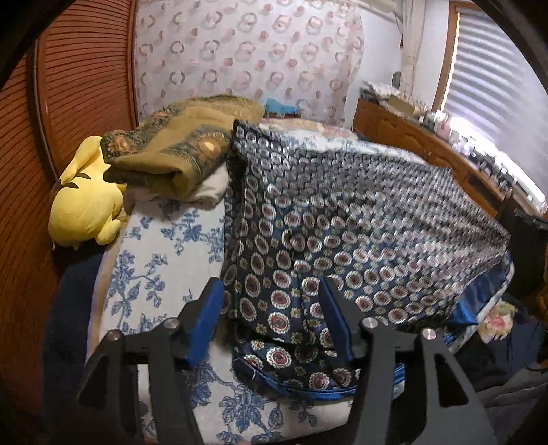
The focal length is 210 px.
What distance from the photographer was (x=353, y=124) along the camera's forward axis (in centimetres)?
215.2

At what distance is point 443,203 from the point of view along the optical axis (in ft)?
0.973

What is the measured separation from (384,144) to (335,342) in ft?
7.019

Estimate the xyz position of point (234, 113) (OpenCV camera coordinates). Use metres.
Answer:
(-0.064, -0.192, 0.315)

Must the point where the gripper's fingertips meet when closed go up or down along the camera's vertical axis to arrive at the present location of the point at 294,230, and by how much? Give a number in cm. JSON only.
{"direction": "up", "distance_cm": 3.1}

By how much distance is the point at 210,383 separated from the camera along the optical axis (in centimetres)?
10.4

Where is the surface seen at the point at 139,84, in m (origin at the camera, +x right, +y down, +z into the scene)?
(-1.293, -1.389, 1.385)

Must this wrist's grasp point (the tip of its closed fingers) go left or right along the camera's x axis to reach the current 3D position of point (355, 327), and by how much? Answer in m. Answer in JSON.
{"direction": "right", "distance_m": 0.034}

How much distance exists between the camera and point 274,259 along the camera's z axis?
0.525ft

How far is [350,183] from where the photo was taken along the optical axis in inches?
11.04

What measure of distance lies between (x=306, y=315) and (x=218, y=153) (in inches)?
7.94

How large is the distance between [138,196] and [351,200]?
0.869ft

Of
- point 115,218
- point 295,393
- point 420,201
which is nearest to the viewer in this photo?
point 295,393

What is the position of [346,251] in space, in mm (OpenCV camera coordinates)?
(70, 23, 186)

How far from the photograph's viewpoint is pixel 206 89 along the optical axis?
1.635 m

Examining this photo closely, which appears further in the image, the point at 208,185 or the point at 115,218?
the point at 115,218

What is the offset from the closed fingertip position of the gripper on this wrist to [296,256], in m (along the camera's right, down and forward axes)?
(0.021, -0.009, 0.040)

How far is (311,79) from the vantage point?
1733 millimetres

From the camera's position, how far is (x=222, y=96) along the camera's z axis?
1.231ft

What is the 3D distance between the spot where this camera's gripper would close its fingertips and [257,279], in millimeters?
18

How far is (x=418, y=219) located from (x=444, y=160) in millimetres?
1429

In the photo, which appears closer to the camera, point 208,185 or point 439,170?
point 208,185

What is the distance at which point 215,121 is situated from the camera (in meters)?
0.275

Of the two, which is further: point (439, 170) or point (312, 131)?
point (312, 131)

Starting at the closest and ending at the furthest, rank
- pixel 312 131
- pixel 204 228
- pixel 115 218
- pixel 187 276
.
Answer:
pixel 187 276 → pixel 204 228 → pixel 115 218 → pixel 312 131

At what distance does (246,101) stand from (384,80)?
2.425 m

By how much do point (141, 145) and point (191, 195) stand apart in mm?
129
